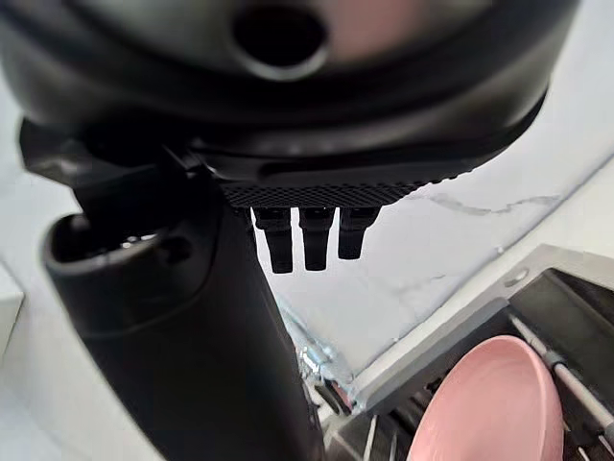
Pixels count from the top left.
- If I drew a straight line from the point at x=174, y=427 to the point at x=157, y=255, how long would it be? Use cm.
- Roughly 4.1 cm in a straight line.
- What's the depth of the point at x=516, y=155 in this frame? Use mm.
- That's 431 mm.
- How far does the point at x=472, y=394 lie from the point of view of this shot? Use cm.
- Looks like 27.5 cm.
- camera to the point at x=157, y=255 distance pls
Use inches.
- The point at x=157, y=255 sits about 2.2 in away.
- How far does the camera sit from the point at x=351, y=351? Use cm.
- Approximately 57.3 cm.
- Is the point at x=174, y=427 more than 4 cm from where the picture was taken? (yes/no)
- yes
